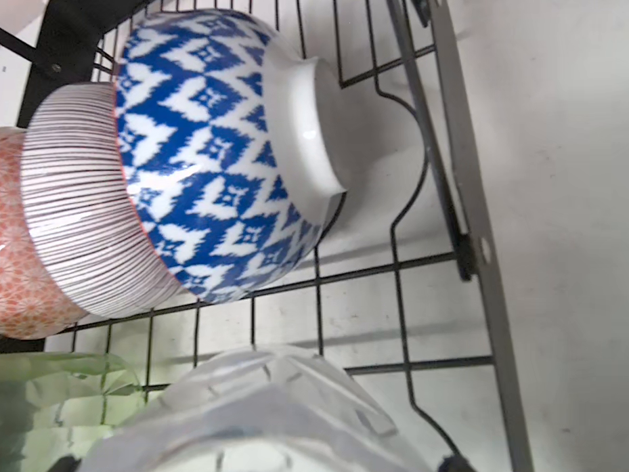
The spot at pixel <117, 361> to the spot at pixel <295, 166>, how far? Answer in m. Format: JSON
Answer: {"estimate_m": 0.159}
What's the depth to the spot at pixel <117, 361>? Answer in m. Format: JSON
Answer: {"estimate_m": 0.241}
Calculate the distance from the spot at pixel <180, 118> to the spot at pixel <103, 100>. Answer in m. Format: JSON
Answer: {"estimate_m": 0.073}
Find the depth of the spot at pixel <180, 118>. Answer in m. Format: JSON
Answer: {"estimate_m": 0.138}
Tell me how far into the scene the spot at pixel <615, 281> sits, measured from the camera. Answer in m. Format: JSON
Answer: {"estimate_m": 0.173}
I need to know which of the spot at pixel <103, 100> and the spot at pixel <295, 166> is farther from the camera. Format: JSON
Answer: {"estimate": "spot at pixel <103, 100>"}
